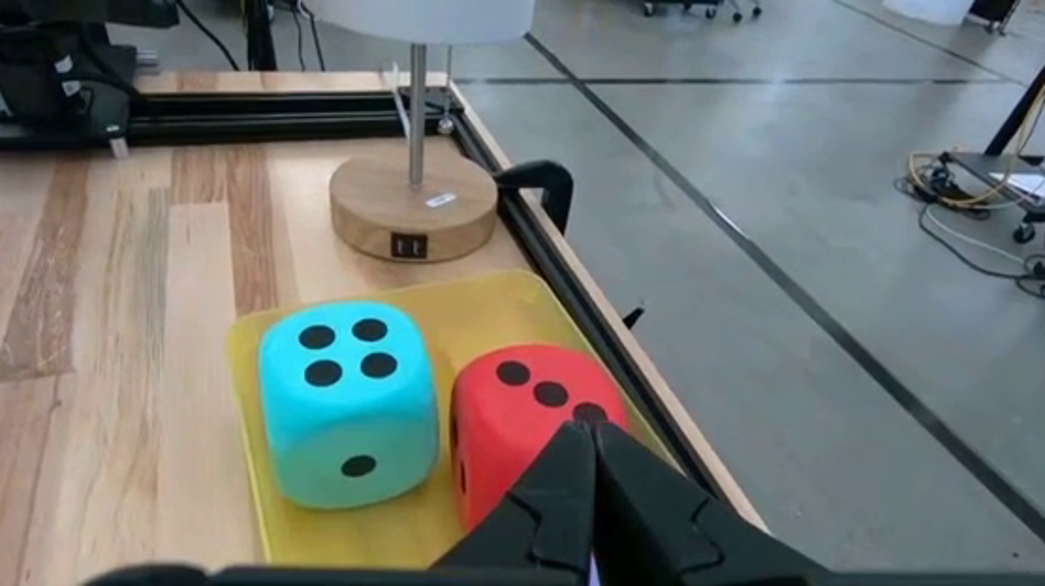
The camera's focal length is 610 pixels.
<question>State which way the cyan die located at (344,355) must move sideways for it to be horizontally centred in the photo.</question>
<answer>Right</answer>
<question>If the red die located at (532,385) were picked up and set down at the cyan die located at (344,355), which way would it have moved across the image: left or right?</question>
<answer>Left</answer>
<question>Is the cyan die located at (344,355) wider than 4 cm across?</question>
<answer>Yes</answer>
